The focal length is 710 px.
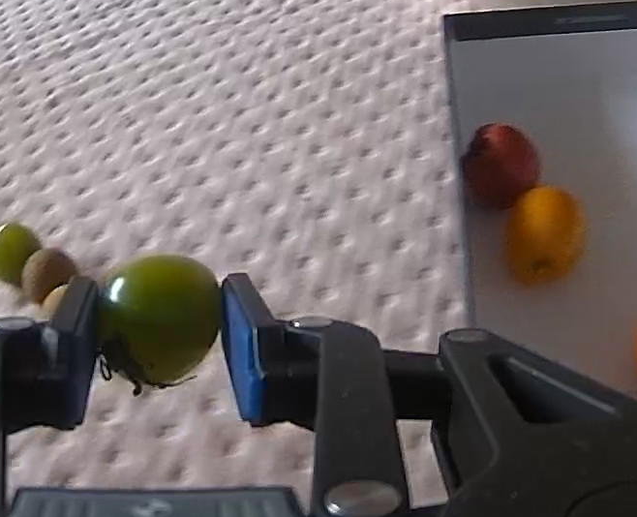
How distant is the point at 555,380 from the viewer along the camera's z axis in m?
0.085

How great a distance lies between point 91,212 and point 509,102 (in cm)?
22.1

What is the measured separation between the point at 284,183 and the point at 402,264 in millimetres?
80

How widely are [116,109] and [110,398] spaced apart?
21.2 cm

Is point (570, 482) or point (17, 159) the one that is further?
point (17, 159)

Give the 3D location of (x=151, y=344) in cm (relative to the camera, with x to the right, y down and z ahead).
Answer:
(-3.1, 1.7, 13.5)

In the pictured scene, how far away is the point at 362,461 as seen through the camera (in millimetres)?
71

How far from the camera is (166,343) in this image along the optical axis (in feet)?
0.446

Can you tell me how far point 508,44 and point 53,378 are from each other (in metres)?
0.331

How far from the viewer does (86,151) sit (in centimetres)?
38.4

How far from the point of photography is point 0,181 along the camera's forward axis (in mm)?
373

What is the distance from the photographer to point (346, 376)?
89mm

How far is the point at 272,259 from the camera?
1.021ft

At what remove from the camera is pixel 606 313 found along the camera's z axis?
0.866 ft

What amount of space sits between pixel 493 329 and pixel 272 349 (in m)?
0.177

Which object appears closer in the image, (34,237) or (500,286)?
(500,286)

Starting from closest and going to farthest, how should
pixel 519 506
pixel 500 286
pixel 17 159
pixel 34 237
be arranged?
pixel 519 506, pixel 500 286, pixel 34 237, pixel 17 159

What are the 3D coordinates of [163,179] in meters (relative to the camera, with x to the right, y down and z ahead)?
(-0.079, -0.040, 0.359)

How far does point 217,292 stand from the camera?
14.3 centimetres

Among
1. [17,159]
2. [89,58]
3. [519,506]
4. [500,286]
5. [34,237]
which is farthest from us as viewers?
[89,58]

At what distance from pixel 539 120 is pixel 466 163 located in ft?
0.244

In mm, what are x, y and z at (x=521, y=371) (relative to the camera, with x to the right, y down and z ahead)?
(26, 15, 89)

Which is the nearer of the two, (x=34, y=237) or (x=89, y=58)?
(x=34, y=237)
